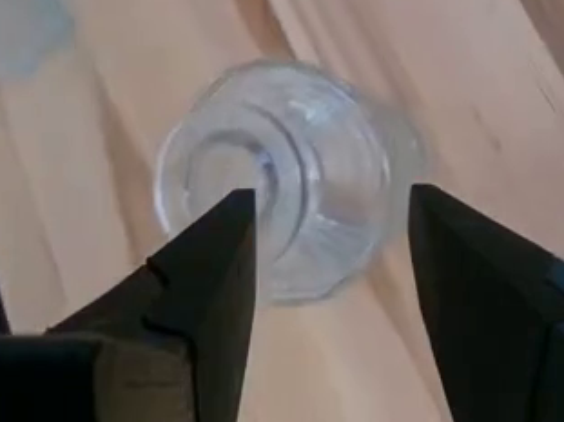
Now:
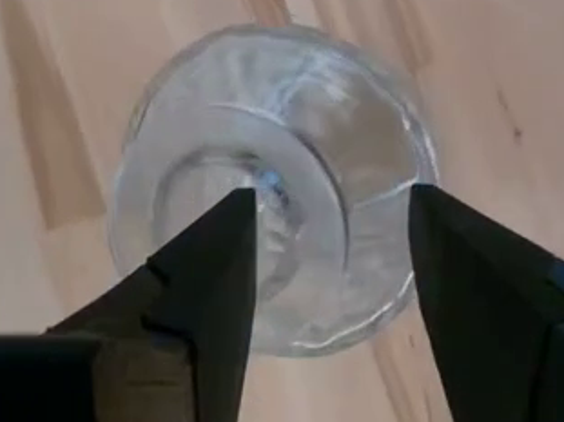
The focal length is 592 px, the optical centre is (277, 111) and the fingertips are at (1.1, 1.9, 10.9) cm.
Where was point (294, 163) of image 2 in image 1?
[290, 153]
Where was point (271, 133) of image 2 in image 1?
[273, 128]
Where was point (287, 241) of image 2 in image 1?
[282, 215]
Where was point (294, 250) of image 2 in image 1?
[288, 221]
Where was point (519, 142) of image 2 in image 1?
[499, 151]
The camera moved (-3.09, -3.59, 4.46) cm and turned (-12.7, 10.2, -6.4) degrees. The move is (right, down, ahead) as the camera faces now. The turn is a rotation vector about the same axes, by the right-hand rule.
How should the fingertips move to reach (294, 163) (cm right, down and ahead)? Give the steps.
In image 1: (290, 153)
Lens distortion: small
Without the rotation = (290, 153) rotated by (12.7, -10.2, 6.4) degrees = (186, 16)
Shift in y = 16 - 163 = -147 px
Pixels from centre = 16 - 111 = -95 px
Depth = (focal length * move down - pixels from centre * move ahead) / shift = (592 * (-3.59) - (-95) * 4.46) / (-147) = (-2125.28 - (-423.7)) / (-147) = -1701.58 / (-147) = 11.6 cm
Right of the camera = (x - centre x) * depth / focal length = (294 - 277) * 11.6 / 592 = 0.3 cm
Down from the camera = (y - centre y) * depth / focal length = (163 - 111) * 11.6 / 592 = 1.0 cm
Offset = (right, down, depth) - fingertips = (0.3, 1.0, 11.6) - (1.1, 1.9, 10.9) = (-0.8, -0.9, 0.7) cm
Between the fingers? maybe
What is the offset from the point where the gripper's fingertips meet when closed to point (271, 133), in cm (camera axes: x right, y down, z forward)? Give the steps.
In image 1: (273, 128)
Lens distortion: small
Without the rotation = (273, 128) rotated by (12.7, -10.2, 6.4) degrees = (171, -12)
Shift in y = -12 - 133 = -145 px
Pixels from centre = -12 - 111 = -123 px
Depth = (focal length * move down - pixels from centre * move ahead) / shift = (592 * (-3.59) - (-123) * 4.46) / (-145) = (-2125.28 - (-548.58)) / (-145) = -1576.7 / (-145) = 10.9 cm
Right of the camera = (x - centre x) * depth / focal length = (271 - 277) * 10.9 / 592 = -0.1 cm
Down from the camera = (y - centre y) * depth / focal length = (133 - 111) * 10.9 / 592 = 0.4 cm
Offset = (right, down, depth) - fingertips = (-0.1, 0.4, 10.9) - (1.1, 1.9, 10.9) = (-1.2, -1.5, 0.0) cm
Between the fingers? maybe
